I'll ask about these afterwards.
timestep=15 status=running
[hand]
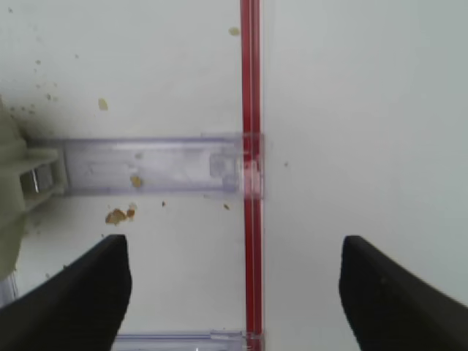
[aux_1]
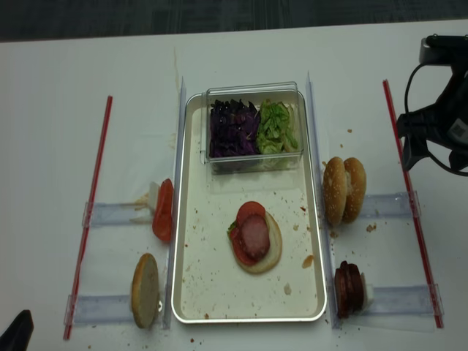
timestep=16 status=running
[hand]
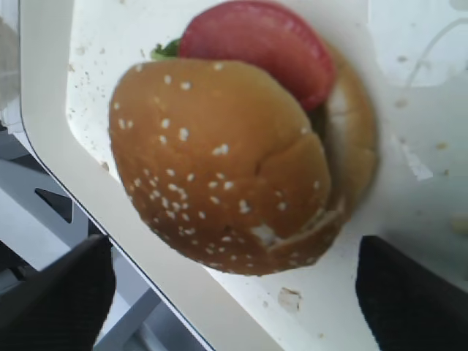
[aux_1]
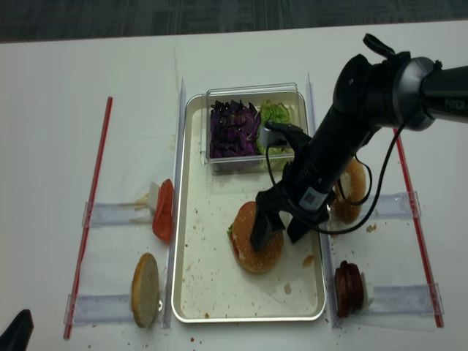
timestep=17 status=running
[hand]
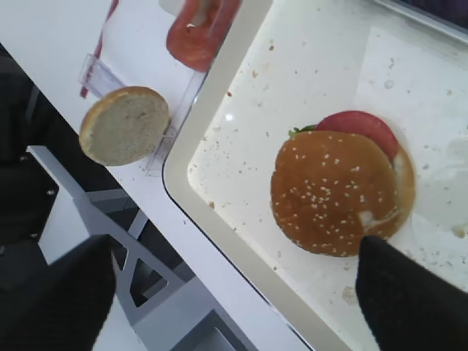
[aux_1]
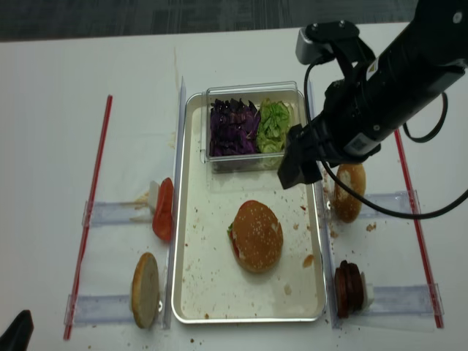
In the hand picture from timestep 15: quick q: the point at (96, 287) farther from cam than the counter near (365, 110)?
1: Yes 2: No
2: No
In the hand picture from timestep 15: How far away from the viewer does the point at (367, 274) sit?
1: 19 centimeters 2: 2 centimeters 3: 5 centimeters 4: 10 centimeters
4: 10 centimeters
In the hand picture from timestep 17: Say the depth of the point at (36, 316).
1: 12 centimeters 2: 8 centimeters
2: 8 centimeters
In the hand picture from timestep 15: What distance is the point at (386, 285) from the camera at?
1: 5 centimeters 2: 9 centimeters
2: 9 centimeters
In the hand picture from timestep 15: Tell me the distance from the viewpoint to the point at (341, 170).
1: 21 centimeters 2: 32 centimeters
1: 21 centimeters
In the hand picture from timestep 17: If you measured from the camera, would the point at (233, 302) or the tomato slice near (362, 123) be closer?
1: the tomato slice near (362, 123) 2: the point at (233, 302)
1: the tomato slice near (362, 123)
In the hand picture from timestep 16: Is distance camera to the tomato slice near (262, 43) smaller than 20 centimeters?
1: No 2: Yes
2: Yes
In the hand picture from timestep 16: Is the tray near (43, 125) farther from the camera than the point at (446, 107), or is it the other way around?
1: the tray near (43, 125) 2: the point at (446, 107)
1: the tray near (43, 125)
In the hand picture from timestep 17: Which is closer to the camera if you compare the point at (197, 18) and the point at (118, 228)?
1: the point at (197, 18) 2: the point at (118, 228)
1: the point at (197, 18)
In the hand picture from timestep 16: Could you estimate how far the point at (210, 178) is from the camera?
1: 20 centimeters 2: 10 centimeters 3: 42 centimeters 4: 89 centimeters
2: 10 centimeters
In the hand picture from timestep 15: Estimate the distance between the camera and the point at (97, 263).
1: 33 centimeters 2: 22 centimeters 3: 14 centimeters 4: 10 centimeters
4: 10 centimeters
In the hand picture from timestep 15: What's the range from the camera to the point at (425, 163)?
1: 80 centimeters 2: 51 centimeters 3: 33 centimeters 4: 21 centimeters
4: 21 centimeters
